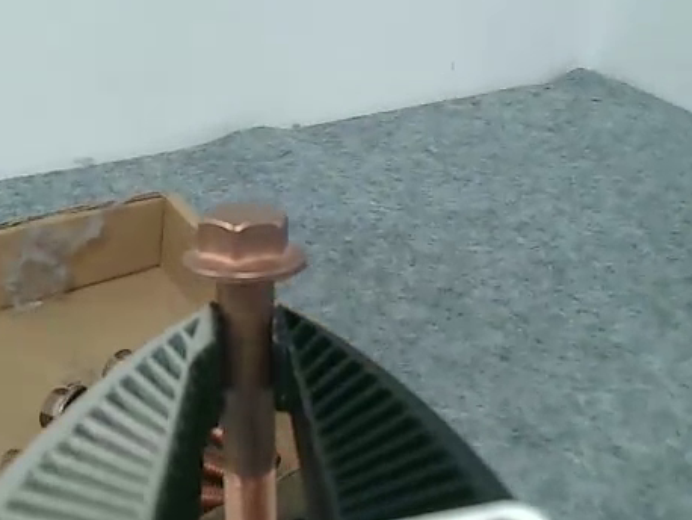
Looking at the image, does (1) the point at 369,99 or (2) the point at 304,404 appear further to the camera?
(1) the point at 369,99

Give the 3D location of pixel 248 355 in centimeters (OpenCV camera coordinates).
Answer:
(-1.8, 1.8, 12.4)

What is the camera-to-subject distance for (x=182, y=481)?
94 mm

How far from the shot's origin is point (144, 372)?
0.343 ft

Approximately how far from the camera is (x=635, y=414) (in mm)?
339

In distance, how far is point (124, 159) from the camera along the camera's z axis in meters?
0.501

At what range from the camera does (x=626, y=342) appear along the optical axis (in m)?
0.386

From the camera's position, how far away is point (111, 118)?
0.479 m

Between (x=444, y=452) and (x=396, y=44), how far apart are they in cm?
55.2

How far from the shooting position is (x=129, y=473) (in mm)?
86

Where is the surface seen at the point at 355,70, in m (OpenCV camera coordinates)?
(0.008, -0.164, 0.587)

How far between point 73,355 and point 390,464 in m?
0.275

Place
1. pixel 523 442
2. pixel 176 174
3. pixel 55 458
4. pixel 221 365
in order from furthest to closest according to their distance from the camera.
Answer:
pixel 176 174 > pixel 523 442 > pixel 221 365 > pixel 55 458

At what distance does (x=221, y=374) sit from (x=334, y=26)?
0.479 m

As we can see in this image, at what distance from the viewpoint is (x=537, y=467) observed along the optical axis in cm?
30.6

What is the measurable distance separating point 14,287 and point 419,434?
311 millimetres

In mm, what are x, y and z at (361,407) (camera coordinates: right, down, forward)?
(2, 21, 100)

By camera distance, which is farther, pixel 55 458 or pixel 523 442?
pixel 523 442

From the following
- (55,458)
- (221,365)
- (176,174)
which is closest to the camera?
(55,458)

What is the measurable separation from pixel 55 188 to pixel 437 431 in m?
0.420

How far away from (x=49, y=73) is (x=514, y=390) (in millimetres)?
350

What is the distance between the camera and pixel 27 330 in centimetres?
33.6

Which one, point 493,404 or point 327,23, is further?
point 327,23
